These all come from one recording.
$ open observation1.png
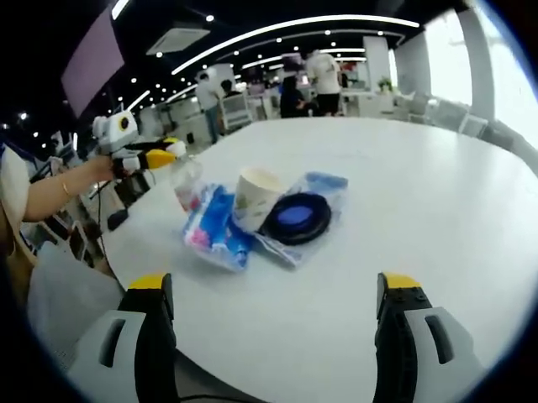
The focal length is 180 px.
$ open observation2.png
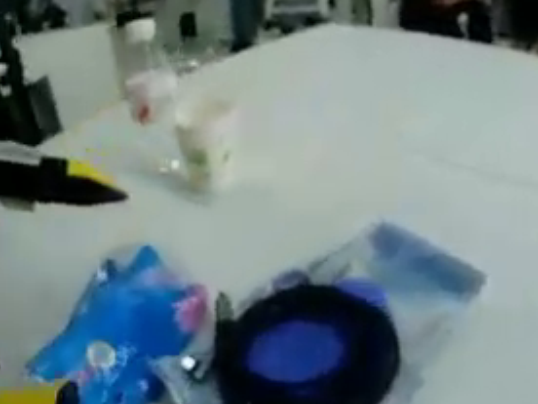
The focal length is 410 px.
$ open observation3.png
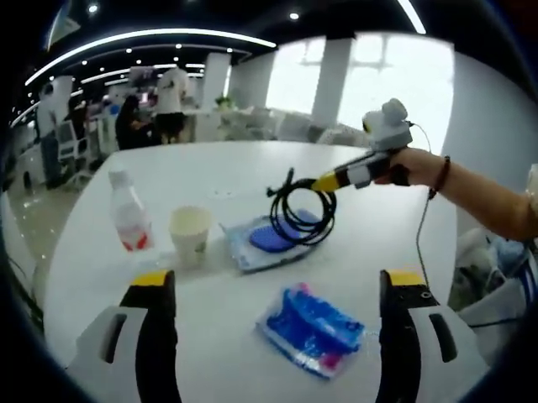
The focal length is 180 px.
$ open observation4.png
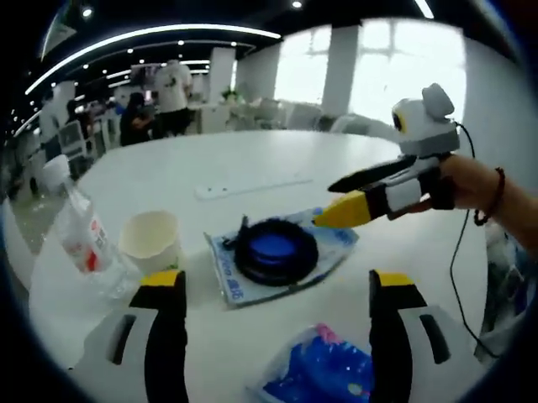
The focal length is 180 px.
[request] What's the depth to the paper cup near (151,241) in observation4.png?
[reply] 14.4 cm
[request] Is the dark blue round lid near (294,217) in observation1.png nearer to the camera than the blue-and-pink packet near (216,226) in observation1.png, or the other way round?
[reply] the blue-and-pink packet
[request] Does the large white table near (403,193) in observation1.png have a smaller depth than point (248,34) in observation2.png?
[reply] yes
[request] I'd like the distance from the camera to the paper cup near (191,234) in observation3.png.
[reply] 22.3 cm
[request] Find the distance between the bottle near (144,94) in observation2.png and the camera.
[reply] 42.7 cm
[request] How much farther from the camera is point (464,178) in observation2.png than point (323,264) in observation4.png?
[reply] 17.5 cm
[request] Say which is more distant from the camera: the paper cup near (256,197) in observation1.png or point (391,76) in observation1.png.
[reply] point (391,76) in observation1.png
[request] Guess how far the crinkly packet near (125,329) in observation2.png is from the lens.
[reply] 26.4 cm
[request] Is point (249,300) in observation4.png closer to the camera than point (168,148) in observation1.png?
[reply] yes
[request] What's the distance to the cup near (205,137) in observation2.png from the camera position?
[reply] 39.2 cm
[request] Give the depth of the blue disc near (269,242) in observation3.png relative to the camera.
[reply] 32.9 cm
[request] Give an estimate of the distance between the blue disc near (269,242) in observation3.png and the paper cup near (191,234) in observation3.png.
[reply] 15.3 cm
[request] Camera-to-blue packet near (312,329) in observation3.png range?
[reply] 17.0 cm
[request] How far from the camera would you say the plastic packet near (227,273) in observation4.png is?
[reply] 19.1 cm
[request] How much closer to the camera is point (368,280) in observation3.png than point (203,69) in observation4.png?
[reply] 411.5 cm
